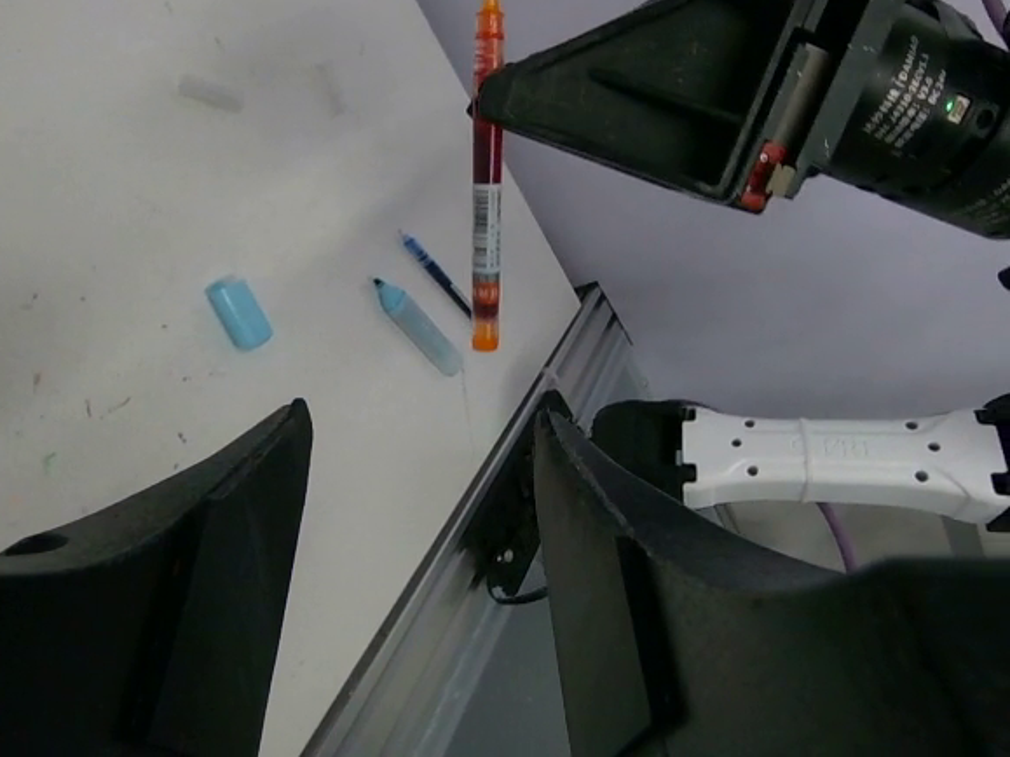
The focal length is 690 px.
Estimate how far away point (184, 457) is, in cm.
37.4
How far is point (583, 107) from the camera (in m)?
0.209
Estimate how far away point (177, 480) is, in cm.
10.0
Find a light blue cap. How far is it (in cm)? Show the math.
Position in the image: (232, 299)
Endpoints: (222, 280), (258, 345)
Size in pixels = √((258 − 222)² + (345 − 280)²) = 74 px
Actual size ≈ 4.5 cm
Distance = focal length × actual size ÷ size in pixels = 690 × 4.5 ÷ 74 = 42.0 cm
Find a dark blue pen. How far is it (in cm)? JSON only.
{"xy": [410, 243], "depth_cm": 55.9}
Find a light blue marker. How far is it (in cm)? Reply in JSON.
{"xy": [403, 311], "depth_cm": 52.1}
